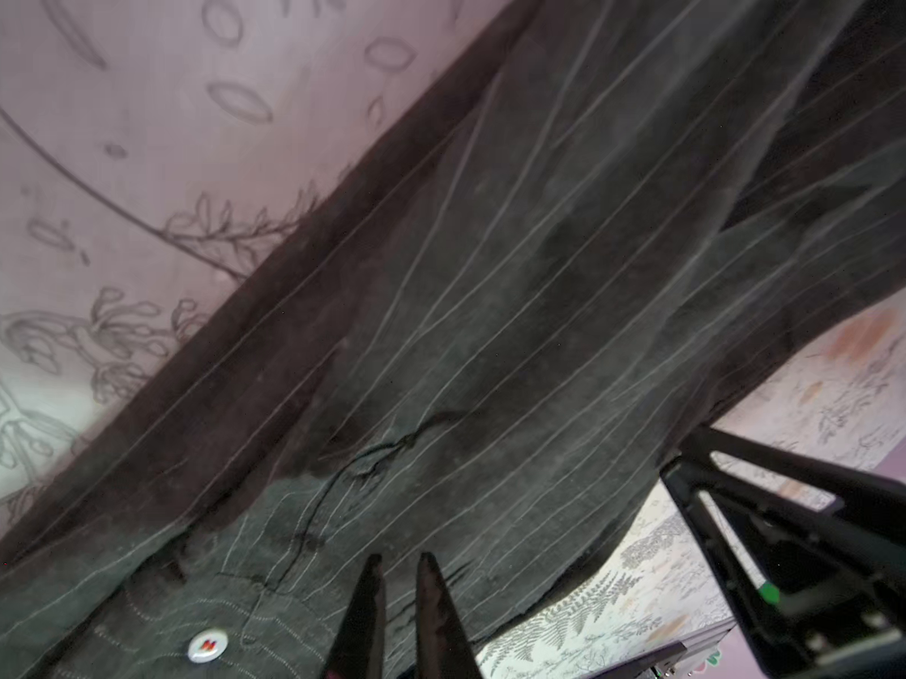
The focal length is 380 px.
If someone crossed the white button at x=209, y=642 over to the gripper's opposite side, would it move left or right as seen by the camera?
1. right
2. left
1
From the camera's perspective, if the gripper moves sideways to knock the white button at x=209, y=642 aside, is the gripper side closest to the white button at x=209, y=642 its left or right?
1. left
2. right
1
